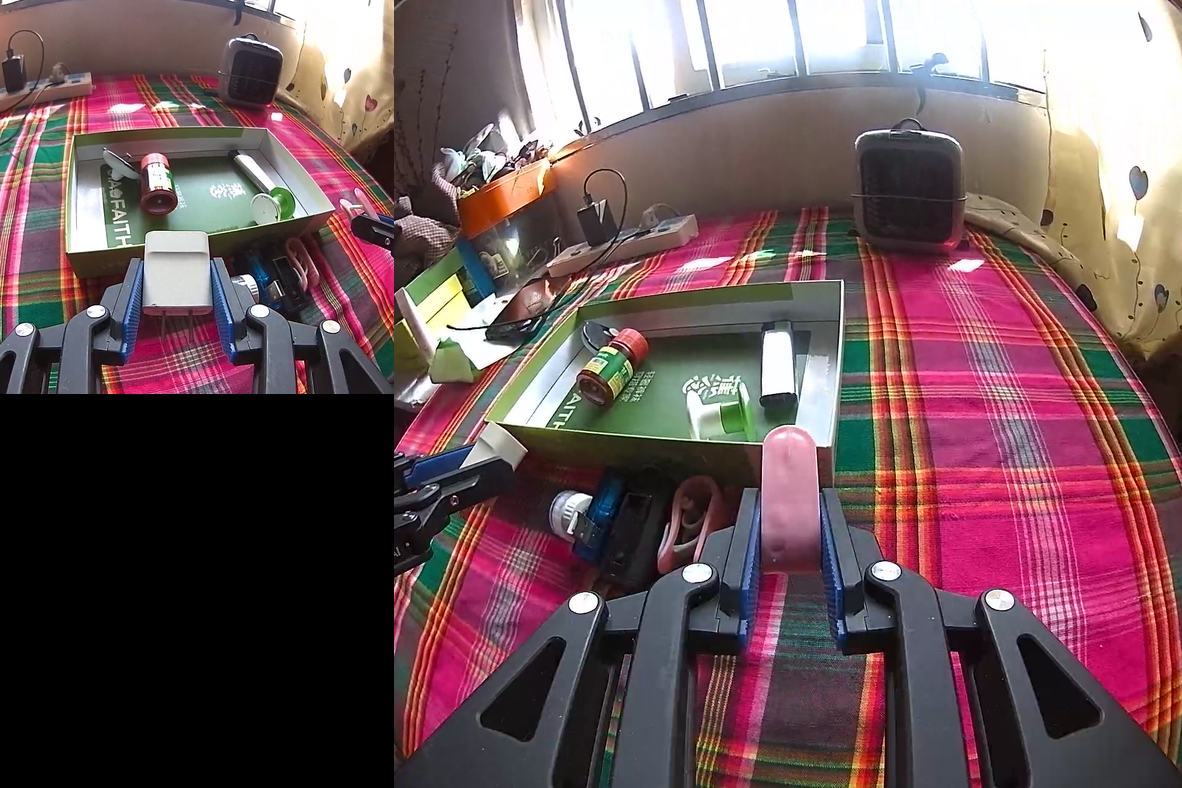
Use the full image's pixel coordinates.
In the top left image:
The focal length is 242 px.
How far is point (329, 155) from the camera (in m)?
0.36
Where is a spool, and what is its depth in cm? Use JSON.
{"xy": [274, 205], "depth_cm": 19.9}
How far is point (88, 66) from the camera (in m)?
0.48
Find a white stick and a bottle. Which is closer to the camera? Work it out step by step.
White stick: pixel (252, 172), depth ≈ 26.4 cm
Bottle: pixel (158, 185), depth ≈ 19.7 cm
Comparison: 19.7 < 26.4
Closer to the camera: bottle
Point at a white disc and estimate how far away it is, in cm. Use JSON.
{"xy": [118, 168], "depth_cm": 22.1}
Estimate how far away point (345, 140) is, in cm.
51.0
